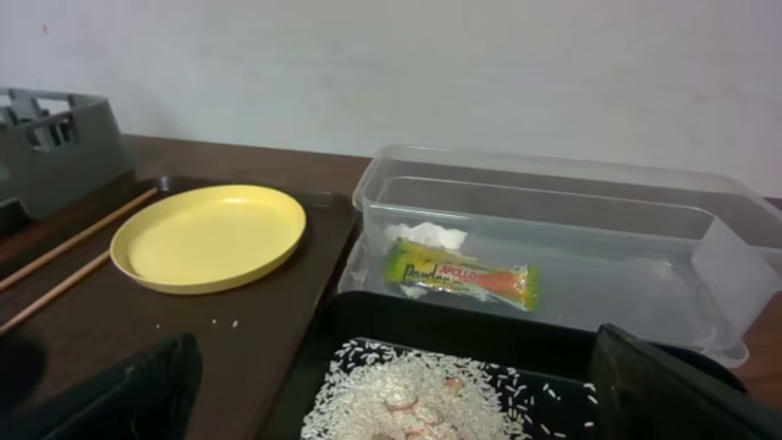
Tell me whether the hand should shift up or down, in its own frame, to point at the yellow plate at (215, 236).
Down.

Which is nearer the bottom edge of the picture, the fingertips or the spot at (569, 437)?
The spot at (569, 437).

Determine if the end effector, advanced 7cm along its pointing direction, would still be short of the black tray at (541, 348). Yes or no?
Yes.

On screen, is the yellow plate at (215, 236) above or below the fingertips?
Above.

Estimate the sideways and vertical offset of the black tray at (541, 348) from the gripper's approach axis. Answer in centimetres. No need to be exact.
Right by 11cm, down by 13cm.

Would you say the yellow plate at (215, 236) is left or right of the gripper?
Left.

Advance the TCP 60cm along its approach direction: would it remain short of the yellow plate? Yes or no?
No.

